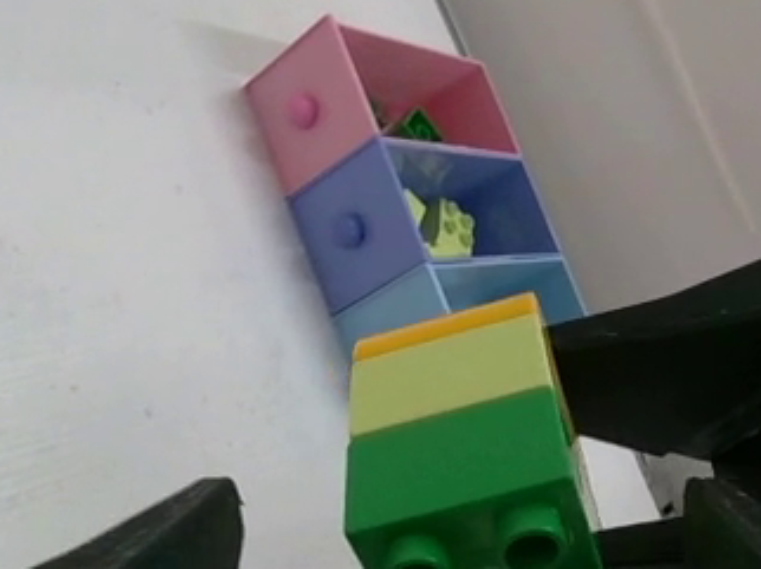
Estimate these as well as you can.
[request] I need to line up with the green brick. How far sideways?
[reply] 0.003 m to the right
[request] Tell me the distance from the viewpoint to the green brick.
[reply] 0.123 m
